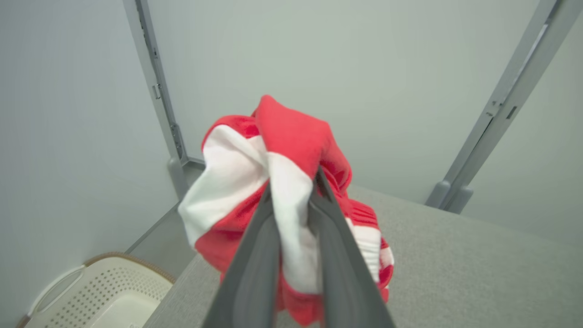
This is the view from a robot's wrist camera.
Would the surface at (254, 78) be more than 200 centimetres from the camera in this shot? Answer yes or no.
No.
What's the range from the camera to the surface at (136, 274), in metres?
About 0.551 metres.
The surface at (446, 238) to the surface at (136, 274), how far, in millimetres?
About 698 millimetres.
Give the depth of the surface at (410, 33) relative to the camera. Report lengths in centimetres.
About 49.9 centimetres.
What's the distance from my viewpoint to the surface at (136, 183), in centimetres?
About 58.3 centimetres.
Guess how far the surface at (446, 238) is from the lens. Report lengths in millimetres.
About 365 millimetres.
